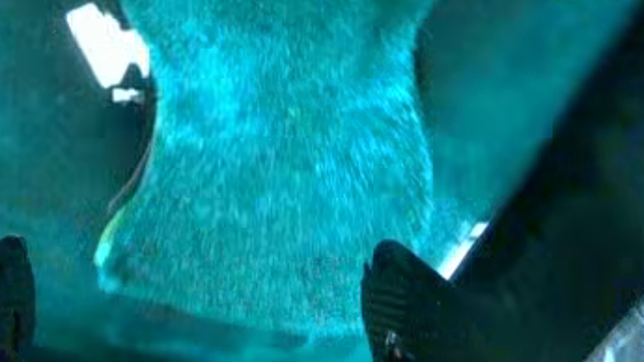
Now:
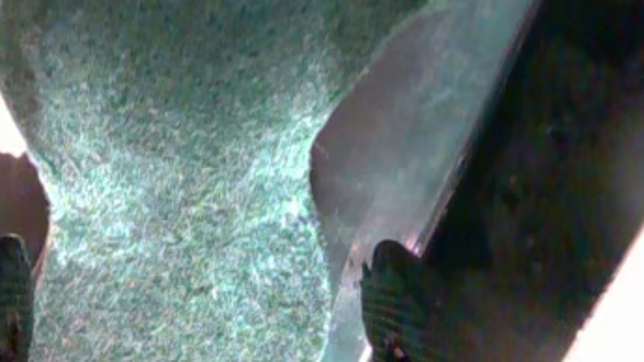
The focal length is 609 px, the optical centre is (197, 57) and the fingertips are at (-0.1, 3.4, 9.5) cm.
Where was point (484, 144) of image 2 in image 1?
[603, 75]
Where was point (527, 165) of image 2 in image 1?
out of view
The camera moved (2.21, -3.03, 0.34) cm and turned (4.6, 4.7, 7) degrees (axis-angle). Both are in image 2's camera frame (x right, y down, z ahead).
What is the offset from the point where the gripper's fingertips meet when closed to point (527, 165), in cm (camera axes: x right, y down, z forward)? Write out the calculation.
In image 1: out of view, so can't triangulate
Depth by eye ≈ 12.8 cm
Right of the camera = (x - centre x) · depth / focal length = (527 - 197) · 12.8 / 609 = 6.9 cm
Down from the camera = (y - centre y) · depth / focal length = (165 - 57) · 12.8 / 609 = 2.3 cm
From the fingertips = (right, down, depth) - fingertips = (6.9, 2.3, 12.8) - (-0.1, 3.4, 9.5) = (7.0, -1.1, 3.3) cm
Between the fingers? no
